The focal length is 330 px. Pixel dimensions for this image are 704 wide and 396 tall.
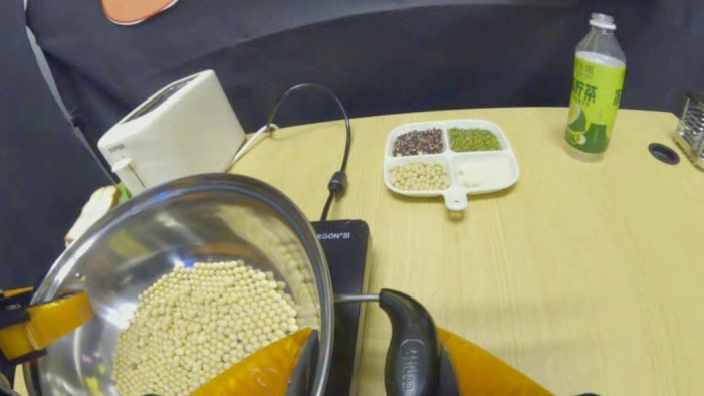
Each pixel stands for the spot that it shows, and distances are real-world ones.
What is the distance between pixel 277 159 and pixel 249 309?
0.32 metres

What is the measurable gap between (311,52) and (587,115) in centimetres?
46.6

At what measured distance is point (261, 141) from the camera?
53.7 centimetres

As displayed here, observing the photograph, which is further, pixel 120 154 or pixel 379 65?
pixel 379 65

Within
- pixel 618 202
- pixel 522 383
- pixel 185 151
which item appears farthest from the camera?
pixel 185 151

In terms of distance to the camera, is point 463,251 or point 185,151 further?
point 185,151

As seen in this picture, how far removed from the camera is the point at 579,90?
0.29 meters

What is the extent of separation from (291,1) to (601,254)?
61.3 cm

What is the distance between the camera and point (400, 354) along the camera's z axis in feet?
0.35

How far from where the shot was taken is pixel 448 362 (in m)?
0.10

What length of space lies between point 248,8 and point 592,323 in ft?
2.29

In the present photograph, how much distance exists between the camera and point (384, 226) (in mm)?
333

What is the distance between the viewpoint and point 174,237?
240mm

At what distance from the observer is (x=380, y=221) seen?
339mm

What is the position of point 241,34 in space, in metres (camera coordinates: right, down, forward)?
(-0.210, -0.349, 0.508)

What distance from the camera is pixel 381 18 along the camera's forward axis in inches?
18.95

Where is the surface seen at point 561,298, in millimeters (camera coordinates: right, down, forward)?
(179, 95, 219)

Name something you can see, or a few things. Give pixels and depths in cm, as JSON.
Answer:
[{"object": "wooden desk", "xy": [605, 264], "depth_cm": 22.7}, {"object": "flat black induction cooktop", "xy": [336, 253], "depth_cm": 24.2}]
